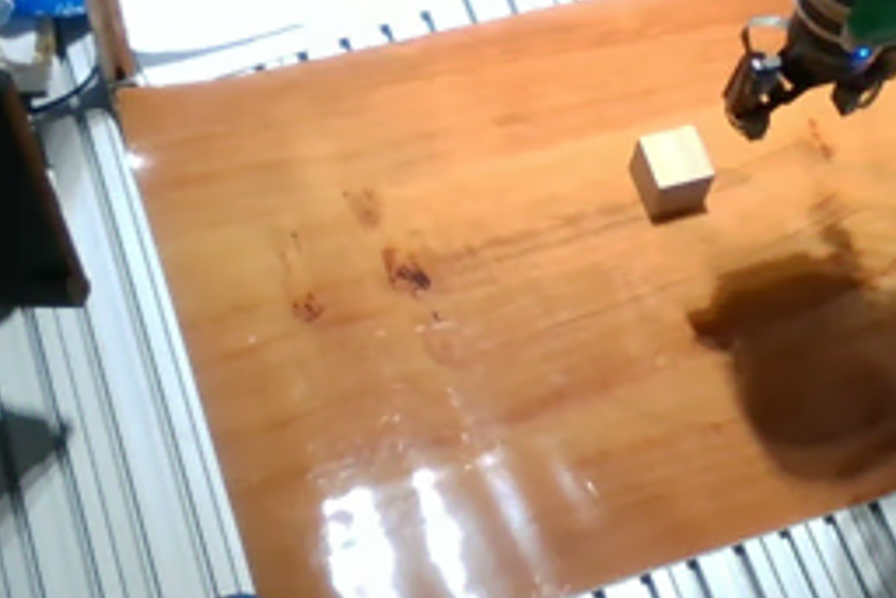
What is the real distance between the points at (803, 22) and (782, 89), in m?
0.08
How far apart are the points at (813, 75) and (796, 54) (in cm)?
3.0
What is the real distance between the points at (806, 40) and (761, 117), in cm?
10.1
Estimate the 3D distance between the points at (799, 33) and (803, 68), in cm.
3.9
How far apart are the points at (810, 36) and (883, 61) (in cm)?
13.2
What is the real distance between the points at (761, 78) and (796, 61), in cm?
3.1
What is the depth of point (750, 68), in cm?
123.8
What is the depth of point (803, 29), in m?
1.21
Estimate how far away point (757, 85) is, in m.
1.24
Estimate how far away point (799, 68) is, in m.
1.24
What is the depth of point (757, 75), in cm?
123.0
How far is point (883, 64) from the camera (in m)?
1.31
